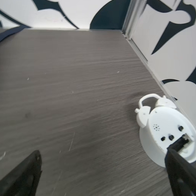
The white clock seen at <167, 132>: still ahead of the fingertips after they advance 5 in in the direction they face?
Nope.
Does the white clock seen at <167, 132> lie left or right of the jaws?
Right.
